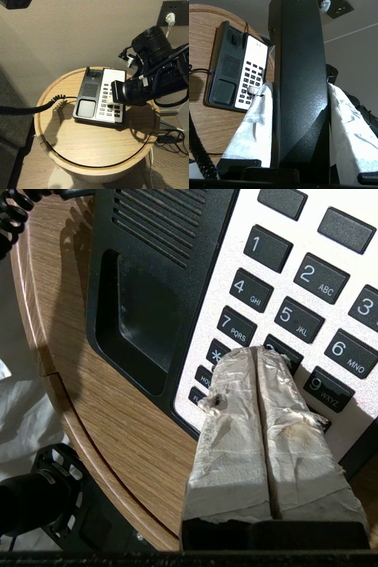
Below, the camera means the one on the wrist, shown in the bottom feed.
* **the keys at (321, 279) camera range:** 100 mm
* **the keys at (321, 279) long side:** 14 mm
